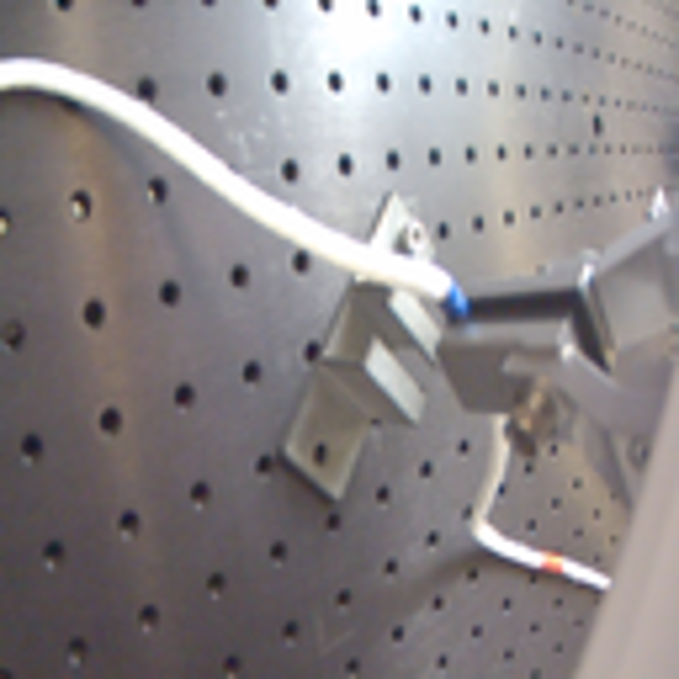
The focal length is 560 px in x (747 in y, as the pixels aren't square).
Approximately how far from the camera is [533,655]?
289 millimetres

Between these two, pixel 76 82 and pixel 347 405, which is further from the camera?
pixel 347 405

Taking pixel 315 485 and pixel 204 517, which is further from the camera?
pixel 315 485

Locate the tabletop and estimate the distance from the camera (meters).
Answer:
(161, 400), 0.165 meters

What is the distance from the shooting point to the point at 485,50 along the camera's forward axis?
0.256 metres

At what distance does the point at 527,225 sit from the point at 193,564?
0.668ft

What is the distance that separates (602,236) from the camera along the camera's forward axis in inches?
12.82

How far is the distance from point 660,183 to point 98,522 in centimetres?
42.6

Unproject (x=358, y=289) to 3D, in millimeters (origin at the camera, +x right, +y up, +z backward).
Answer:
(5, 15, -206)

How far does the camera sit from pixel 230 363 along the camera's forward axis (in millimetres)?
179

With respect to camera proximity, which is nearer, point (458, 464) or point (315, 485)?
point (315, 485)

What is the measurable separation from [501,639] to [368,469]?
12.1 centimetres

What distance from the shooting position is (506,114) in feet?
0.871

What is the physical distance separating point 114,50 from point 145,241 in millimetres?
46

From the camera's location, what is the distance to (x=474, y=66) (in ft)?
0.823

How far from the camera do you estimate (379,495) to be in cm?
22.5

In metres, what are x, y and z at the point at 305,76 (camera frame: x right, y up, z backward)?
(-0.014, 0.073, -0.194)

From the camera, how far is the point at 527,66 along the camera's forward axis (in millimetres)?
278
